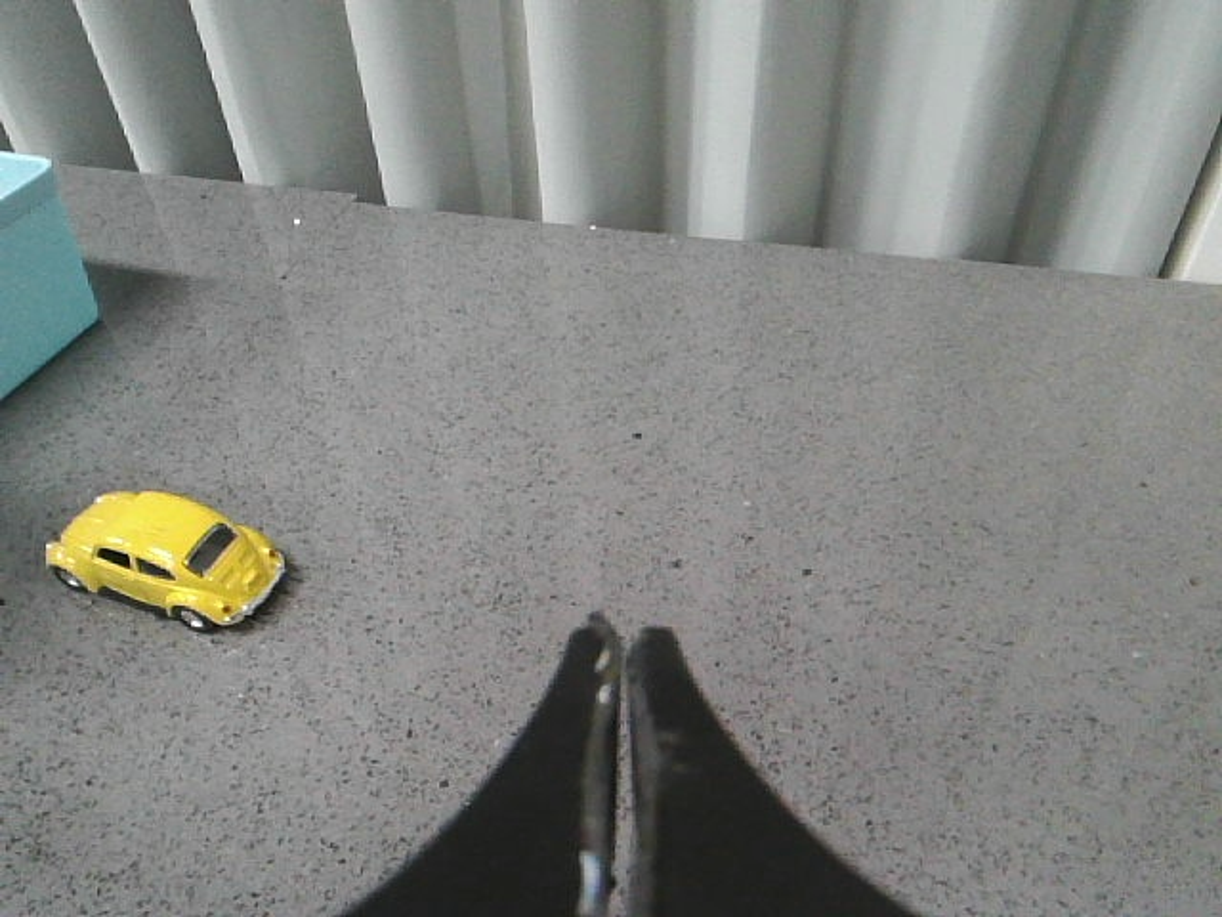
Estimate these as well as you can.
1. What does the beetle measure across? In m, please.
0.050 m
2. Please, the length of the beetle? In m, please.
0.098 m
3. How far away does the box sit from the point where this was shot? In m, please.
0.534 m
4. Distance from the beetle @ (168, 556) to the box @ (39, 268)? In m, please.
0.239 m
